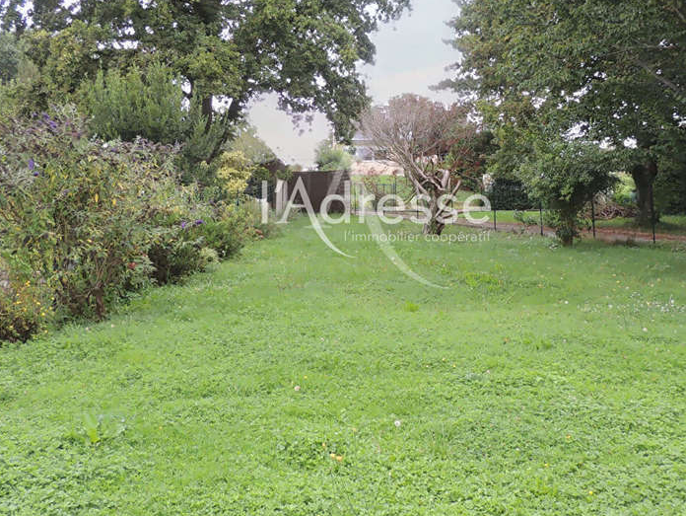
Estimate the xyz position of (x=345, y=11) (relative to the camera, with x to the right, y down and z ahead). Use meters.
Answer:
(0.10, -8.14, 16.39)

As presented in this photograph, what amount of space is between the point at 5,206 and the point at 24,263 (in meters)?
0.59

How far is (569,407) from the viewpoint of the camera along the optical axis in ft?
11.0

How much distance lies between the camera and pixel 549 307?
606cm

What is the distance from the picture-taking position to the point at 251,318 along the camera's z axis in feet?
18.7

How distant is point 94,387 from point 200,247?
4.69 meters

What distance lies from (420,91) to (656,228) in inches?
345

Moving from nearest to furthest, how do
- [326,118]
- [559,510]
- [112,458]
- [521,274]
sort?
[559,510]
[112,458]
[521,274]
[326,118]

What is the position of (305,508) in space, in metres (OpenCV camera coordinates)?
(-0.16, 1.13, 2.46)

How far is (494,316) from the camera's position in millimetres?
5681

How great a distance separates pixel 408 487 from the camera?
2.59 meters

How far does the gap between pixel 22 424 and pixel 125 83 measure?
30.6 feet

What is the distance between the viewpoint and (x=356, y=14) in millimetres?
16570

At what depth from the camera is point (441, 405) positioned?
3460 mm

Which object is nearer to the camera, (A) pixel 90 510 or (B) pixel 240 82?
(A) pixel 90 510

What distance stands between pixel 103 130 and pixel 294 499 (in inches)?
392

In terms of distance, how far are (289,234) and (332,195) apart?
278 inches

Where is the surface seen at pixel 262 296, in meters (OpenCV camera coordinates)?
(-1.00, 0.47, 6.66)

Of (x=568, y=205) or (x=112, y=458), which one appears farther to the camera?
(x=568, y=205)

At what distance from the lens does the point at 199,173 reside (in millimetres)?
11668

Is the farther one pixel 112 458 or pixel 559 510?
pixel 112 458

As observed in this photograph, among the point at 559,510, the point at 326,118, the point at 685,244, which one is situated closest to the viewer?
the point at 559,510

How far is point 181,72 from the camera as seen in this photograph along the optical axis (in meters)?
14.7
